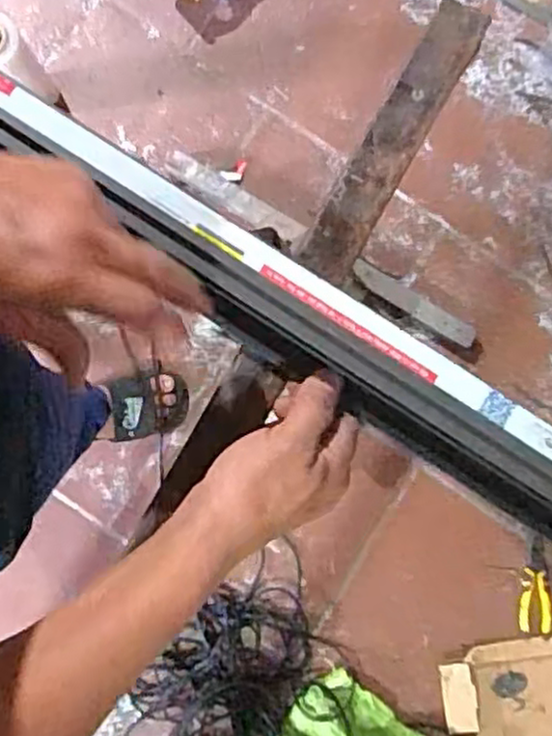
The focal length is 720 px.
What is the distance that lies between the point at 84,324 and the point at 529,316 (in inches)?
32.23

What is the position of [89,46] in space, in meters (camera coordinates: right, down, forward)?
(-0.362, -0.624, 1.304)

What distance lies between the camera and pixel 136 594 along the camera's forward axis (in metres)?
0.400

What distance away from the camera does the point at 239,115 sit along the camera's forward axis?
1317 mm

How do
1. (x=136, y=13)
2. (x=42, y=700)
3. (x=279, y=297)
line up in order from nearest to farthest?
(x=42, y=700), (x=279, y=297), (x=136, y=13)

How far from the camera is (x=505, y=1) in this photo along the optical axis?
4.315 feet

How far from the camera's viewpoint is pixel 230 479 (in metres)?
0.421

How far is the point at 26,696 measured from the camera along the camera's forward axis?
0.371 m

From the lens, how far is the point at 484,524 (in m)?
1.333

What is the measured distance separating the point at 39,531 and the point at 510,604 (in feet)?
2.704

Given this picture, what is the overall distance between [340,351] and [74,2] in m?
1.187

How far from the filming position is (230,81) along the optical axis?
1314 mm

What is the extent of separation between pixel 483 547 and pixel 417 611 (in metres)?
0.161

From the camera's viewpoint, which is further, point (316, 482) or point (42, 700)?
point (316, 482)

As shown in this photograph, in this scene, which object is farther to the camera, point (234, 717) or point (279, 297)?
point (234, 717)

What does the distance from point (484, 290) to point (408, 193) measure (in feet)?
0.763

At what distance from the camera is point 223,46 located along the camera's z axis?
130.9 cm

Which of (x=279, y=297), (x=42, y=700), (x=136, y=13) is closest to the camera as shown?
(x=42, y=700)

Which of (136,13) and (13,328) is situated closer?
(13,328)

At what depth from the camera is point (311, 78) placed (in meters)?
1.327

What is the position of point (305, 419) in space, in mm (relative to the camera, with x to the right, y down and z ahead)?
(17, 28, 437)

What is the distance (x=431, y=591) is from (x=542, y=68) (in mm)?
1000

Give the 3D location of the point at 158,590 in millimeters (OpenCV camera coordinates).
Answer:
(-63, 115, 400)
